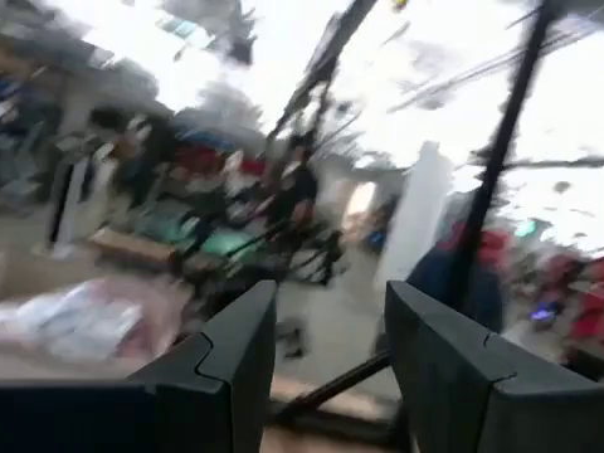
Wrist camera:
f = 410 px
Q: Which object has the greater depth, pixel column 422, row 378 or pixel column 302, row 24?
A: pixel column 302, row 24
Q: How far is pixel column 442, row 256 away from pixel column 422, row 378?
A: 2.6 metres
Q: Tell me the distance from the viewpoint to pixel column 72, row 364.
A: 0.4 metres
